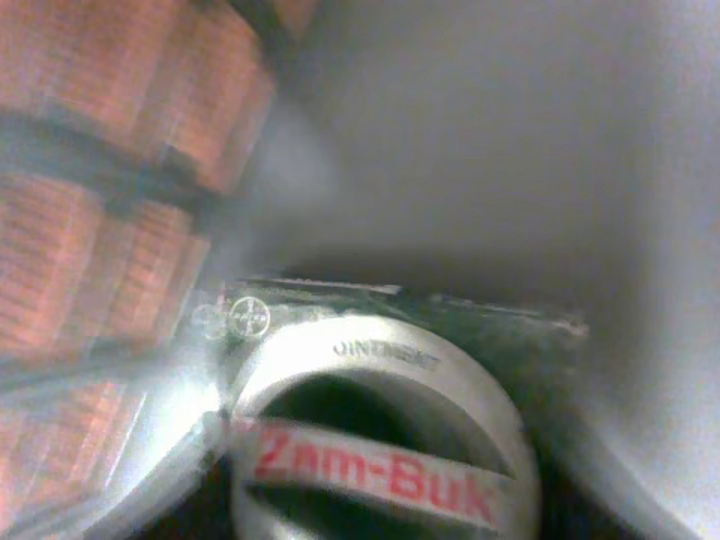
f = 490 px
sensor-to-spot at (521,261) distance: 104 millimeters.
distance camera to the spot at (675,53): 98 millimeters.
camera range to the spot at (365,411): 73 millimeters.
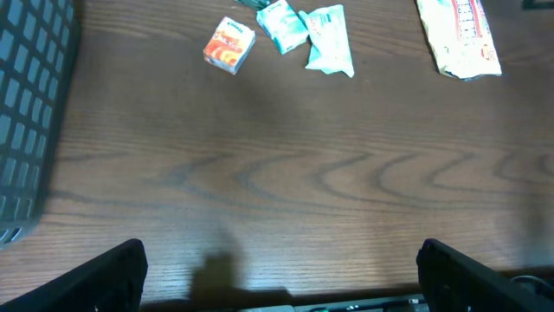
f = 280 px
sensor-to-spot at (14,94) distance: 280 millimeters.
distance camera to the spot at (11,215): 295 millimeters.
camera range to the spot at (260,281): 383 millimeters.
